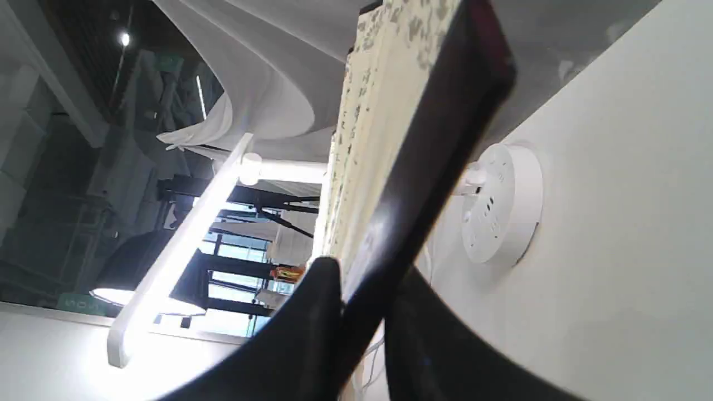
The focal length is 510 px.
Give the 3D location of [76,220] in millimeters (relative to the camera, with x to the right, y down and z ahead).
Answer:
(-2520, 416, 4534)

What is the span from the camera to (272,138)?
2431 mm

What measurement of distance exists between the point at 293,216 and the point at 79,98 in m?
2.823

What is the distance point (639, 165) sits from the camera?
391 millimetres

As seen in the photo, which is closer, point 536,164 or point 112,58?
point 536,164

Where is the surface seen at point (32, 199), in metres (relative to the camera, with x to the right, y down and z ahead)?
(-2.726, 0.219, 4.245)

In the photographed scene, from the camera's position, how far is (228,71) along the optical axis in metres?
2.020

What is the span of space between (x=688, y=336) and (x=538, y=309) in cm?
18.5

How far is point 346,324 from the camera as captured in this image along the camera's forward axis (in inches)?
4.02

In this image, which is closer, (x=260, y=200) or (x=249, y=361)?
(x=249, y=361)

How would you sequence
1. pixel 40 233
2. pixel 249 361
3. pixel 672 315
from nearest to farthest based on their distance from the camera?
pixel 249 361, pixel 672 315, pixel 40 233

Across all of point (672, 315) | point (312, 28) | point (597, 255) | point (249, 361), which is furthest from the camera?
point (312, 28)

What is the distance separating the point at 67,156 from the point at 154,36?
157.6 centimetres

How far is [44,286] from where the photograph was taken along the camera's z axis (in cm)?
415.3

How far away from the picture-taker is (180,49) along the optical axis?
17.929 feet

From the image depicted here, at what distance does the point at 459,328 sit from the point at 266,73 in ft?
6.679

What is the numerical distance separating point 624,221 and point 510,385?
38.1 centimetres

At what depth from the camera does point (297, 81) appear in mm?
2039

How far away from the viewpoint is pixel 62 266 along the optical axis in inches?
170.19

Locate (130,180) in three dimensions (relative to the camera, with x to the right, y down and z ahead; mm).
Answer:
(-2298, 74, 5095)

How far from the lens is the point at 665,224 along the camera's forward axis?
0.353 meters

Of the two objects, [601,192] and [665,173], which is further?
[601,192]

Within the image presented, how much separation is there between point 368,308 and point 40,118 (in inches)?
198.55
